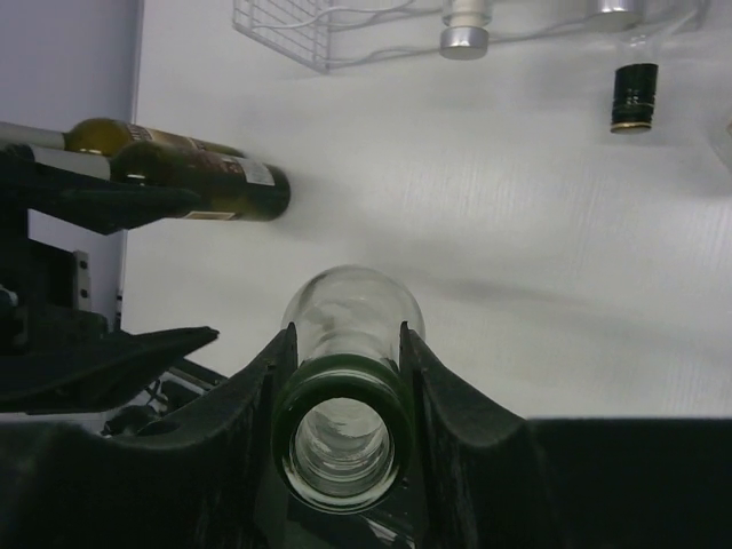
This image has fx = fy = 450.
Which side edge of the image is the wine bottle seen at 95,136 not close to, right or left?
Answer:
right
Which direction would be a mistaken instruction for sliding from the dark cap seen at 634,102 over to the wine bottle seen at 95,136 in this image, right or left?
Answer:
right
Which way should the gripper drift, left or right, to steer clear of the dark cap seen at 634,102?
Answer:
left
